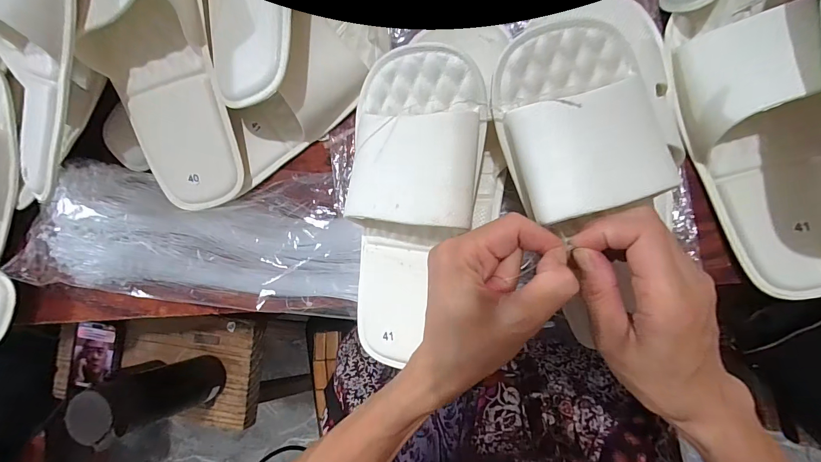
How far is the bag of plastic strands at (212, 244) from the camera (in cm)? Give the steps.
Edge pixels: (35, 219), (360, 240)
Actual span ≈ 30.4 cm
Span in pixels = sqrt((360 - 35)^2 + (240 - 219)^2) = 326 px
Focal length ≈ 370 px
Distance = focal length * actual span / span in pixels = 370 * 30.4 / 326 = 34.5 cm
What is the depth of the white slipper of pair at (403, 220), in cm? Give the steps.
Edge pixels: (432, 42), (387, 366)
Actual span ≈ 23.1 cm
Span in pixels = sqrt((432 - 387)^2 + (366 - 42)^2) = 327 px
Distance = focal length * actual span / span in pixels = 370 * 23.1 / 327 = 26.1 cm
